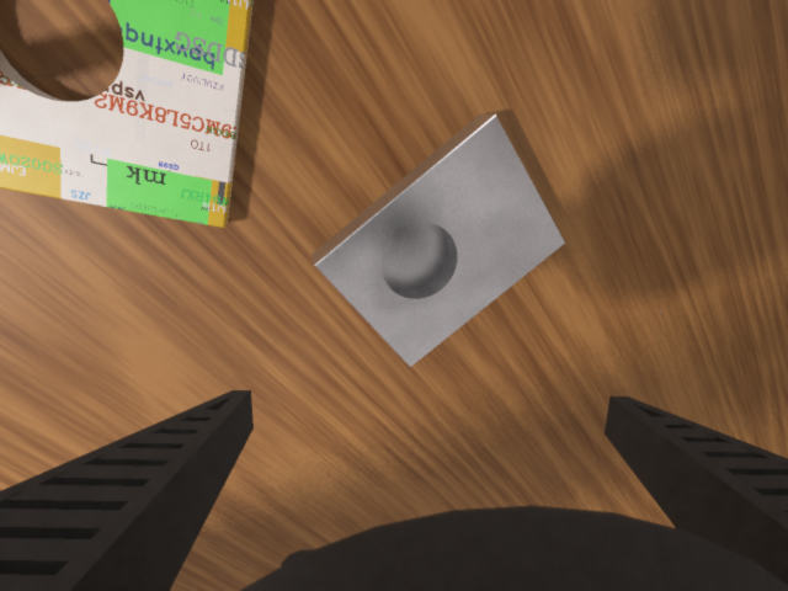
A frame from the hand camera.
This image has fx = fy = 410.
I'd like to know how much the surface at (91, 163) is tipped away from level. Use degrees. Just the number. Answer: 0
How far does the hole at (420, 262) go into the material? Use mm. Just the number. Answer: 10
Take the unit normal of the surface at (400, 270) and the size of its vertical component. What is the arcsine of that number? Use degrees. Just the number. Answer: 90
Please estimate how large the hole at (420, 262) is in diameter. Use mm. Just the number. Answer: 30
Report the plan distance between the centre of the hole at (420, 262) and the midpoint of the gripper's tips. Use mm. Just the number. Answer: 25
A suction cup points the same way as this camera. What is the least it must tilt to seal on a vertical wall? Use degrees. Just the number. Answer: 64
